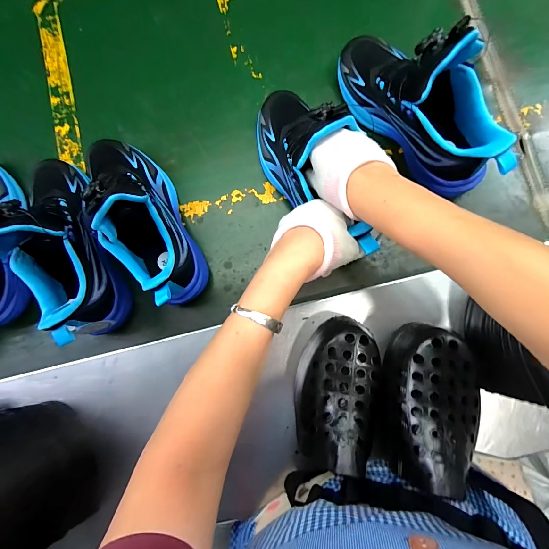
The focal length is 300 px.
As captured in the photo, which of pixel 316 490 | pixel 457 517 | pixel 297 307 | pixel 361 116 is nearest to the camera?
pixel 457 517

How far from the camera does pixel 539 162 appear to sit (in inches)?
16.48

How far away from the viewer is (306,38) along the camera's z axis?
1.573 feet

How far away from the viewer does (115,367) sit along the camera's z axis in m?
0.406

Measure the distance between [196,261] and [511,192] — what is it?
43.9cm

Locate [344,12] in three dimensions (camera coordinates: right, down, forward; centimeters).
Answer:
(11.1, -41.3, 48.1)

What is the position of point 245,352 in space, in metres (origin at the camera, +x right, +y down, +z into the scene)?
(-0.025, 0.066, 0.259)

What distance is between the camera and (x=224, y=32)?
18.91 inches

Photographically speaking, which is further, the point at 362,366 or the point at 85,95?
the point at 85,95

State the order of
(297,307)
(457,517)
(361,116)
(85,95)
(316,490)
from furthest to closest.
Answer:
(85,95)
(361,116)
(297,307)
(316,490)
(457,517)

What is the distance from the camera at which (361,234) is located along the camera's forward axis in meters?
0.319

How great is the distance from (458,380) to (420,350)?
42 millimetres

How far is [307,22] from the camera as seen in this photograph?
1.580 ft

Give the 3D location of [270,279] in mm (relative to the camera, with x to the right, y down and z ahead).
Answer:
(-3, 4, 270)

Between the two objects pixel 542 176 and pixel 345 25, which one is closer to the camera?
pixel 542 176

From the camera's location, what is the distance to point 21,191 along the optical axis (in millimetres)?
464

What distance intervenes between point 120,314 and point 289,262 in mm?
266

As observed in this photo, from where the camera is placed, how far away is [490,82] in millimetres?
436

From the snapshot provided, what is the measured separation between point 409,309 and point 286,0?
1.690 feet

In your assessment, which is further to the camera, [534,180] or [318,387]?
[534,180]

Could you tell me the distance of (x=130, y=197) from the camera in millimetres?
316

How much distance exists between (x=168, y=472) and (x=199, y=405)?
4.9 centimetres

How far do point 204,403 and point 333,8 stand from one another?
0.596 m
